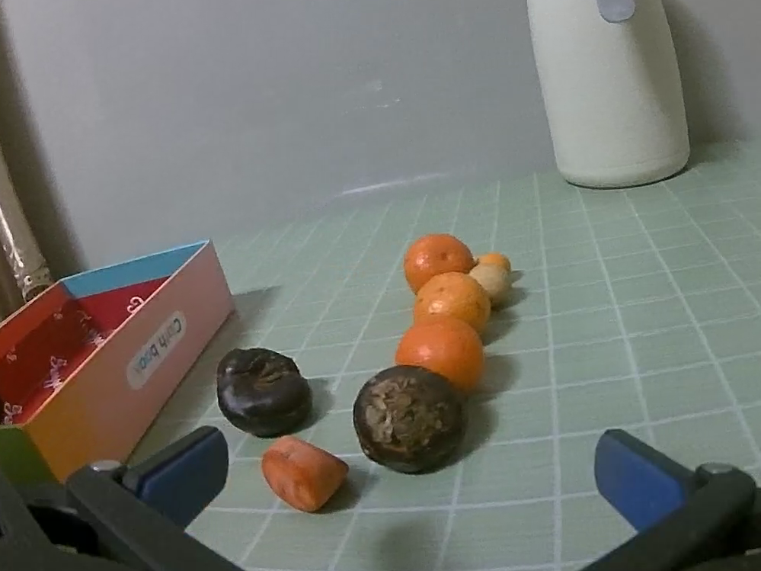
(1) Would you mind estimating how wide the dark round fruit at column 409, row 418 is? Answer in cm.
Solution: 4.5 cm.
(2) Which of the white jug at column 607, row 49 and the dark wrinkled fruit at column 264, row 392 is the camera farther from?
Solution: The white jug.
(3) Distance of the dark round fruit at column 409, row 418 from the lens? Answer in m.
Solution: 0.214 m.
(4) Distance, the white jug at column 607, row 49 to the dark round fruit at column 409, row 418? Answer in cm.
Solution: 36.4 cm.
